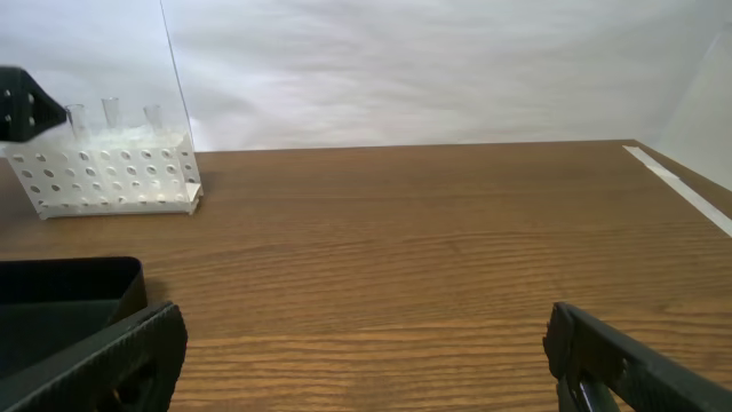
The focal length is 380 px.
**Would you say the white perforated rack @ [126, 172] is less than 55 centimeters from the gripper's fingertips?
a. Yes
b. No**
a.

